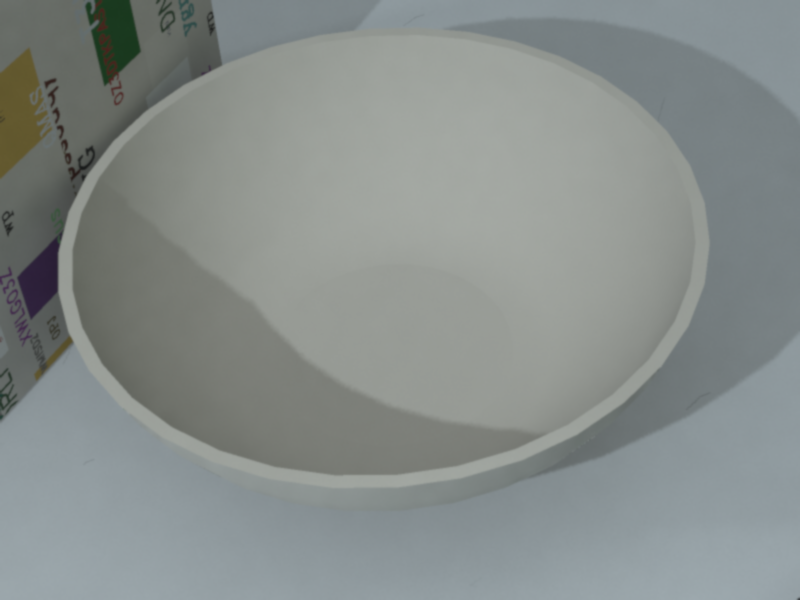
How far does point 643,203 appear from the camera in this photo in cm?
38.4

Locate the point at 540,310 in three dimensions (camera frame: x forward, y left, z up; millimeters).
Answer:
(399, -34, -3)

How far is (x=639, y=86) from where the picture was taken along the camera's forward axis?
46.1cm

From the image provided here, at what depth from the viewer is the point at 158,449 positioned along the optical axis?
38.2 centimetres

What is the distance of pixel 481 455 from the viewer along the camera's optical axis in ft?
1.209

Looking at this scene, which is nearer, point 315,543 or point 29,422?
point 315,543

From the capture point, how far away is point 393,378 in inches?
15.27

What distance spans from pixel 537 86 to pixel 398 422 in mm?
91

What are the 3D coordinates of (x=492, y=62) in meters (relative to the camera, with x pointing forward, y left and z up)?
(0.408, -0.023, 0.059)

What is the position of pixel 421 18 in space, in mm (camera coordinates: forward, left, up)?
(488, -6, 83)

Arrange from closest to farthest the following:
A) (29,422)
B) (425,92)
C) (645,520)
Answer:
(645,520) < (29,422) < (425,92)

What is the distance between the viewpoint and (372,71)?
41.5 cm

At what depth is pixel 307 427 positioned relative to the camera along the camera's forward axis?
379 mm

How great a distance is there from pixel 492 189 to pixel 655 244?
5.4 cm

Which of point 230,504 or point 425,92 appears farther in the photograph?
point 425,92

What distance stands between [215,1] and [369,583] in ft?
0.707

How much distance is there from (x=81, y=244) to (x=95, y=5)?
0.175 ft

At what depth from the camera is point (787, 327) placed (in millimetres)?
397

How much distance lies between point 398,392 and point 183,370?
0.164 feet

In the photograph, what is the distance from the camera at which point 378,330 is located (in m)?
0.398

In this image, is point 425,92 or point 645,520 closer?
point 645,520

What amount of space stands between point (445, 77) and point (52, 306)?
4.41 inches

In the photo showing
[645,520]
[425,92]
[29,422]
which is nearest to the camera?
[645,520]
